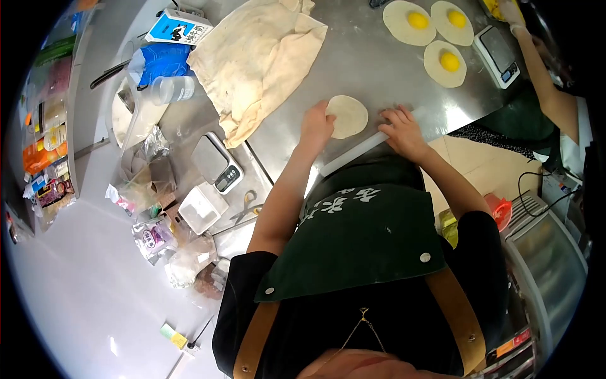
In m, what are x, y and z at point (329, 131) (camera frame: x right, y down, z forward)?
(0.058, -0.125, 0.389)

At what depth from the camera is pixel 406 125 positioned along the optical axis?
374mm

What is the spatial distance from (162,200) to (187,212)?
14.1 centimetres

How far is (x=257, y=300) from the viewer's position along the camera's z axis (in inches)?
8.02

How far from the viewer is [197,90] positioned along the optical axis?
520 millimetres

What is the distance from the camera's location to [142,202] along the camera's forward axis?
1.865 ft

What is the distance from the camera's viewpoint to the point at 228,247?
2.830 feet

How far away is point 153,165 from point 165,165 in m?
0.087

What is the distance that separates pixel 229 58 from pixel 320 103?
312 mm

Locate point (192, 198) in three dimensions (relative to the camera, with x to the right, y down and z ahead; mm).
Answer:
(-472, 32, 749)

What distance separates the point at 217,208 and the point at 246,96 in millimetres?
401

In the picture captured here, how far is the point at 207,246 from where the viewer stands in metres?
0.800

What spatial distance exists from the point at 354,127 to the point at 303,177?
18.9 cm

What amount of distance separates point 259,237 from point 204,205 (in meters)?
0.538

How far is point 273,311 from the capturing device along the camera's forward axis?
0.197 metres

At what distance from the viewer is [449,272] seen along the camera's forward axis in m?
0.142

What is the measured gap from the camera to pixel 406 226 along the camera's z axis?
206 millimetres

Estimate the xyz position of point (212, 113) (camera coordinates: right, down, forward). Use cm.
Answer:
(-29.1, -25.3, 55.1)
